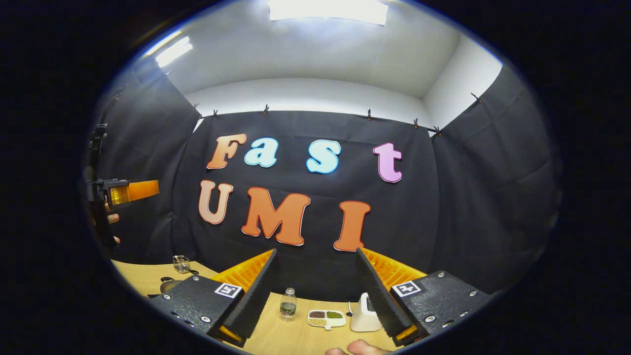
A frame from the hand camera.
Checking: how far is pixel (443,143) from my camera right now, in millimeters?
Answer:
794 millimetres
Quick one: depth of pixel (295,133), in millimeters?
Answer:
945 millimetres
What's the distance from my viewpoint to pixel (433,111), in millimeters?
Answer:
1903 millimetres
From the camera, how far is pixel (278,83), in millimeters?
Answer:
2363 millimetres
